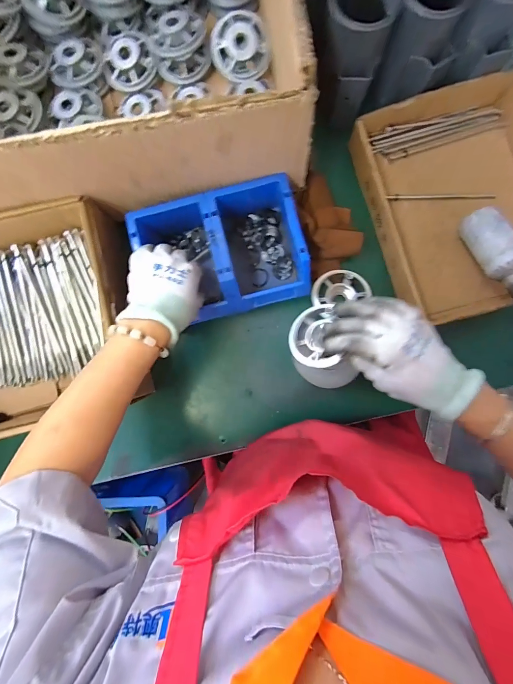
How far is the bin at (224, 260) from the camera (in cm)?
43.1
